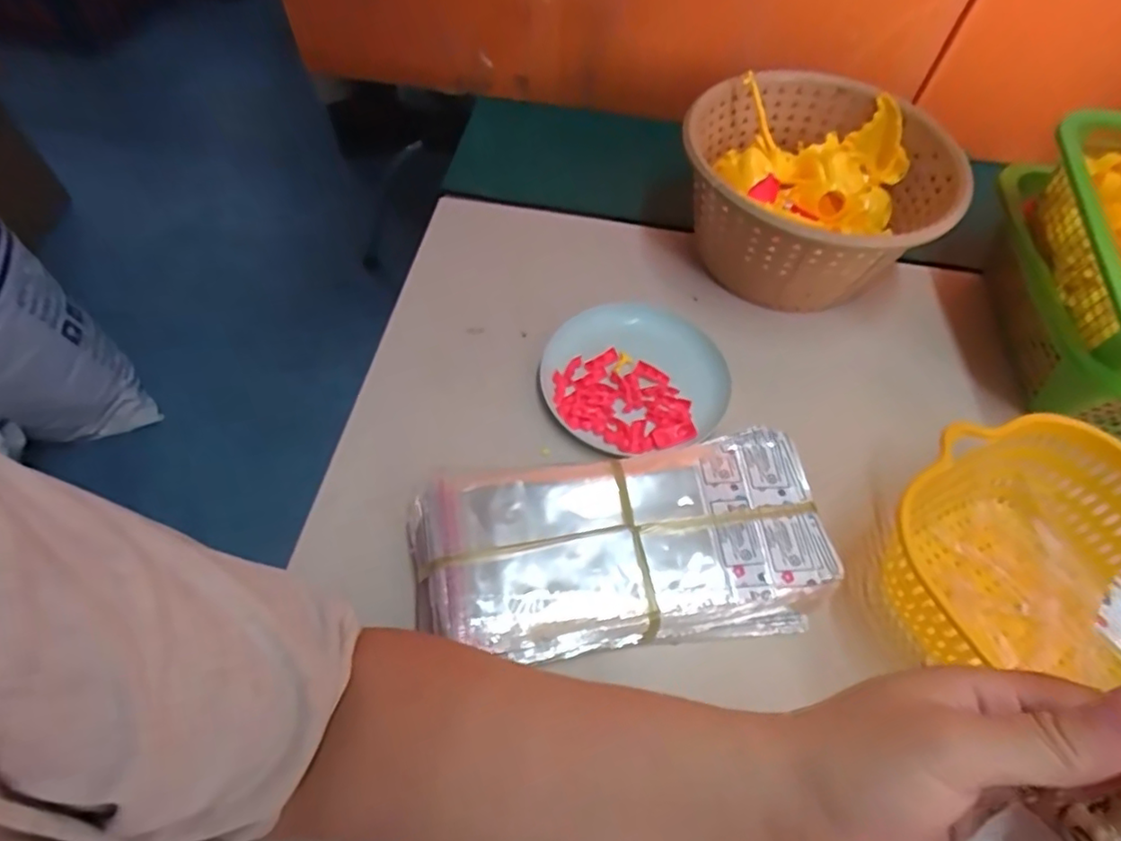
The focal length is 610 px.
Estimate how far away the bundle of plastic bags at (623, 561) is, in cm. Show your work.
Edges: (413, 577), (823, 525)
Actual span ≈ 27.2 cm
Apparent span = √((823 − 413)² + (577 − 525)²) = 413 px
Distance = focal length × actual span / apparent span = 610 × 27.2 / 413 = 40.2 cm
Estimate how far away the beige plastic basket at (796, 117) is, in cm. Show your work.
Edges: (692, 191), (974, 191)
Actual span ≈ 25.7 cm
Apparent span = 974 − 692 = 282 px
Distance = focal length × actual span / apparent span = 610 × 25.7 / 282 = 55.6 cm
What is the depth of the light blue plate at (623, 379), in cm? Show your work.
Edges: (538, 381), (731, 381)
Actual span ≈ 15.6 cm
Apparent span = 731 − 538 = 193 px
Distance = focal length × actual span / apparent span = 610 × 15.6 / 193 = 49.3 cm
